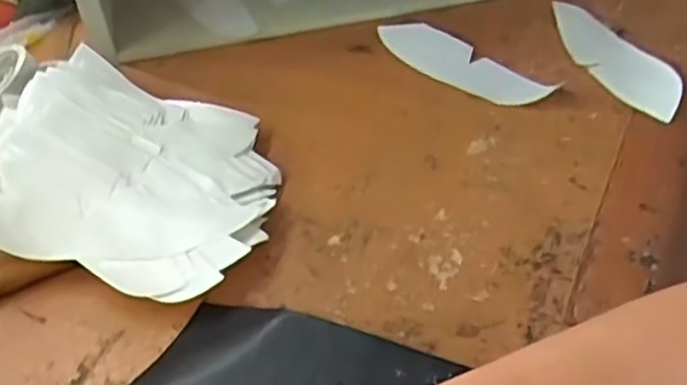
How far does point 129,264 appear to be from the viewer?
52.4cm

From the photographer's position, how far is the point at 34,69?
665 mm

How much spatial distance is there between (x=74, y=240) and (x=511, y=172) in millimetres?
347

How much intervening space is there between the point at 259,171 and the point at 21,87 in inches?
8.77

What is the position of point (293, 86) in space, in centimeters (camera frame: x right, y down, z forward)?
(-4.6, -9.9, 70.2)

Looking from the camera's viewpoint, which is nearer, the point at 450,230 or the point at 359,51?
the point at 450,230

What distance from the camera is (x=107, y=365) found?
489mm

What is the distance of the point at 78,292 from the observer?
1.752 feet

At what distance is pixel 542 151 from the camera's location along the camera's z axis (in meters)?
0.62

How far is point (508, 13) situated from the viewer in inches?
31.48

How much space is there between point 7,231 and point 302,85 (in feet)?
0.97

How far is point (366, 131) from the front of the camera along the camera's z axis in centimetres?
65.5

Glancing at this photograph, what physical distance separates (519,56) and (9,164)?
0.49m

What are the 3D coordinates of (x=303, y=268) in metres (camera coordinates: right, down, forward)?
(-0.030, 0.057, 0.545)

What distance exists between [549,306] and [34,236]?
37.2cm

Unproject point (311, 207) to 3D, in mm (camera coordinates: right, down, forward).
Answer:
(-26, 13, 602)

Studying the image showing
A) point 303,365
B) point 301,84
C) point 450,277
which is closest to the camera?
point 303,365

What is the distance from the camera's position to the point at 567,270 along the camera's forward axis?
20.61 inches

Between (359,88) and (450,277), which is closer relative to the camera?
(450,277)

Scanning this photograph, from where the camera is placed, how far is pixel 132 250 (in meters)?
0.54

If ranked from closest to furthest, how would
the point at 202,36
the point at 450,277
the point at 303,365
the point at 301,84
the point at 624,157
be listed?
the point at 303,365 < the point at 450,277 < the point at 624,157 < the point at 301,84 < the point at 202,36

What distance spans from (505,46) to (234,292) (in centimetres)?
40.6
